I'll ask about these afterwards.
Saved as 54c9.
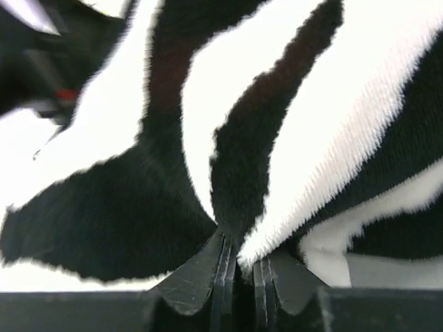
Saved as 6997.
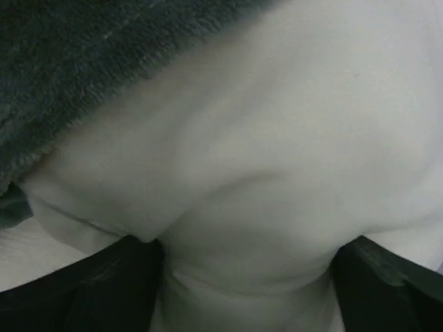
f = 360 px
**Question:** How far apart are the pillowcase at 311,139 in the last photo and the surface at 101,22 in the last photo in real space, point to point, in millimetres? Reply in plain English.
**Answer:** Around 62 mm.

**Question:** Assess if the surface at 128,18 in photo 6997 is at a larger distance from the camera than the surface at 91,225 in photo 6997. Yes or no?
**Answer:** no

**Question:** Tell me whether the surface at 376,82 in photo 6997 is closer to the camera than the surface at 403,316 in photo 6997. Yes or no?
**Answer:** no

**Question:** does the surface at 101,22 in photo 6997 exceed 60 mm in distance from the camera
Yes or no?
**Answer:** yes

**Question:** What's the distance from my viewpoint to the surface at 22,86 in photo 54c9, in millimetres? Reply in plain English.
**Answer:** Roughly 236 mm from the viewpoint.

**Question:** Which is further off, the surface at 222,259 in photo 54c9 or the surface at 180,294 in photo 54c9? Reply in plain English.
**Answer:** The farther one is the surface at 222,259 in photo 54c9.

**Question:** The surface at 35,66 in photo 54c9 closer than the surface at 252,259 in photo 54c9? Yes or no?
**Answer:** no

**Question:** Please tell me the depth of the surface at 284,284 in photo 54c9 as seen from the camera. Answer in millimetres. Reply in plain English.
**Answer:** 80 mm, roughly.

